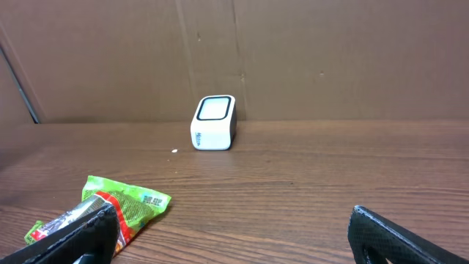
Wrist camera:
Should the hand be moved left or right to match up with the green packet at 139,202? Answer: Left.
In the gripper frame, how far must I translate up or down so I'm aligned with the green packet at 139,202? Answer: Down 6.9in.
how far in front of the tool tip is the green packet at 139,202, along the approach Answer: 8.2in.
